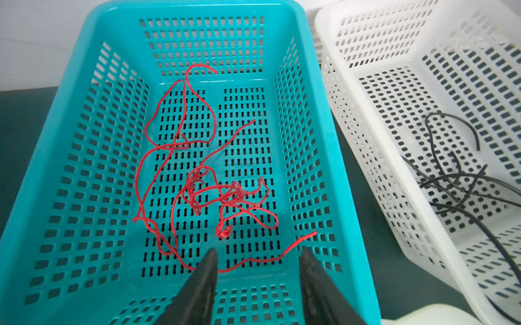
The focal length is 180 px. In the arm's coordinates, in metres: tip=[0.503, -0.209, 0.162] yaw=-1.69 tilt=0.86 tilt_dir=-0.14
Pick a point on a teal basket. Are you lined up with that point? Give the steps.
Teal basket: at (324, 168)
Spot straight below the gripper: (251, 247)
Gap right in the image ≈ 0.065 m
Gap up in the image ≈ 0.064 m
Image right, in the arm's axes = (cos(yaw), sin(yaw)) = (cos(-1.69), sin(-1.69)) = (-0.119, -0.993)
Image up, in the arm's axes = (-sin(yaw), cos(yaw)) = (0.993, -0.119)
Move = gap right × image right + gap up × image up = 0.065 × (-0.119, -0.993) + 0.064 × (0.993, -0.119) = (0.056, -0.072) m
Goal = tip + move = (0.503, -0.209) + (0.056, -0.072) = (0.559, -0.281) m
Distance to move = √(0.056² + (-0.072)²) = 0.091 m
Lined up (within 0.02 m)? 0.091 ≥ 0.02, so no
